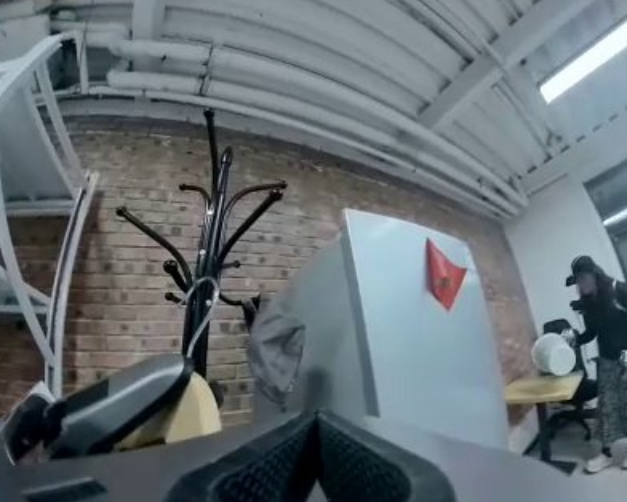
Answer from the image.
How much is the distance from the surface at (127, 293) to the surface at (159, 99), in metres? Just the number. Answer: 1.248
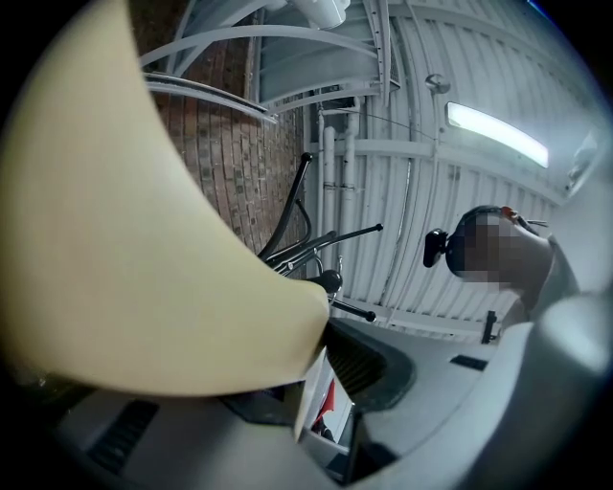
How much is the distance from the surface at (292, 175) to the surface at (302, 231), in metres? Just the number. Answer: 0.553
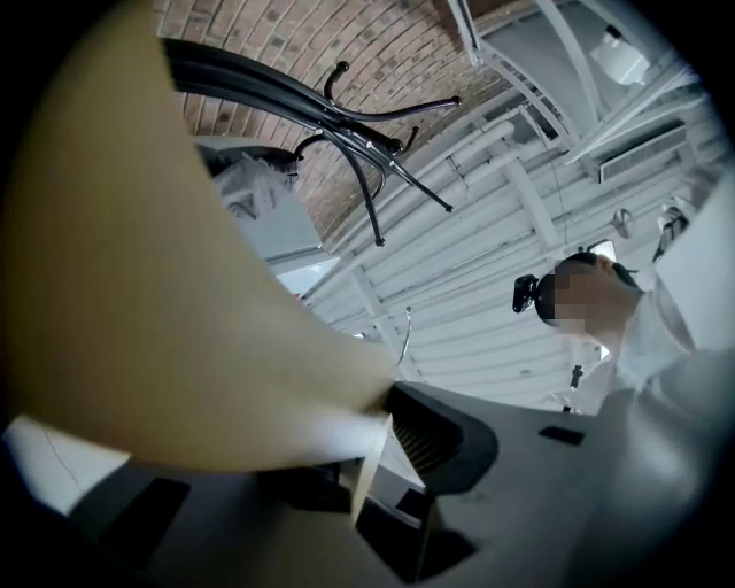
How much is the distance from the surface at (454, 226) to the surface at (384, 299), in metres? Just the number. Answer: 1.238
